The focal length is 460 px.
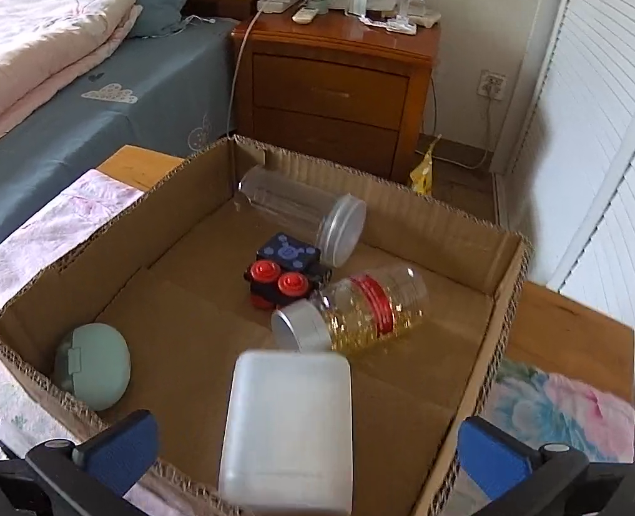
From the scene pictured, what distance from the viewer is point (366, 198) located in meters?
0.347

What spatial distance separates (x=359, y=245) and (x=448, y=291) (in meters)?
0.079

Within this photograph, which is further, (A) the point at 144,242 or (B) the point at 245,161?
(B) the point at 245,161

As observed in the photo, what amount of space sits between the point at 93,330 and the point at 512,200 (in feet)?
4.266

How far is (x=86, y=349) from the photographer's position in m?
0.258

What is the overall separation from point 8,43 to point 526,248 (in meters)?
1.035

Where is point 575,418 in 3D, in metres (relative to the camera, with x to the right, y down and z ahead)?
(0.182, 0.107, 0.275)

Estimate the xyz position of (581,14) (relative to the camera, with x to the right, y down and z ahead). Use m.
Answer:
(0.635, -0.613, 0.886)

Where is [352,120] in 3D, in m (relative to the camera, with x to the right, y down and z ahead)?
(0.086, -0.339, 1.113)

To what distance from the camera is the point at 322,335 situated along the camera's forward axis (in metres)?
0.256

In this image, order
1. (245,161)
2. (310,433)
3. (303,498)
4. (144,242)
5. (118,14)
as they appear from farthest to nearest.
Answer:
(118,14), (245,161), (144,242), (310,433), (303,498)

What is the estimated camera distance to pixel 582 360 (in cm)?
31.6

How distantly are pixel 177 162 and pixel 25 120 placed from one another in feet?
1.638

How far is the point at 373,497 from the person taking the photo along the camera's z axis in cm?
22.2

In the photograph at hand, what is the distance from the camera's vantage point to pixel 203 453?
0.239 meters

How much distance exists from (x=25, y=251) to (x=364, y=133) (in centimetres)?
90.3

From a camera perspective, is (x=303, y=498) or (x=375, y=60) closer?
(x=303, y=498)

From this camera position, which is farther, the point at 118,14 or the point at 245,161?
the point at 118,14

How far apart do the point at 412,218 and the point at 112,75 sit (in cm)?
80.3

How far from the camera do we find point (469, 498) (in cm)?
23.9

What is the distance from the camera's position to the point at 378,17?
1.119 m

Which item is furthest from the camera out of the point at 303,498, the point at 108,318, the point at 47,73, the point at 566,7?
the point at 566,7

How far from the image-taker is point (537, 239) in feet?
3.351
